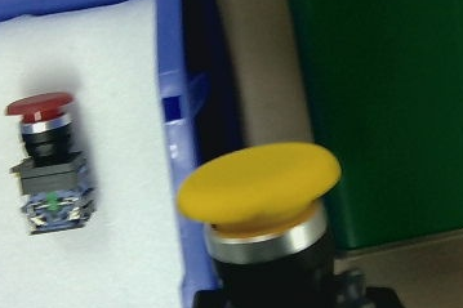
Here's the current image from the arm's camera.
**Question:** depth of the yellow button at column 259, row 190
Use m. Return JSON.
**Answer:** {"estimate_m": 0.150}

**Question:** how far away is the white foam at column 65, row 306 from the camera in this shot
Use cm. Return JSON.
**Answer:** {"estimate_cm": 39.3}

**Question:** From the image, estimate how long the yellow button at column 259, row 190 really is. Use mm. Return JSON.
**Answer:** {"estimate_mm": 43}

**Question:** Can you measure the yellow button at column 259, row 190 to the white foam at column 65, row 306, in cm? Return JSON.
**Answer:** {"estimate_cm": 29.5}

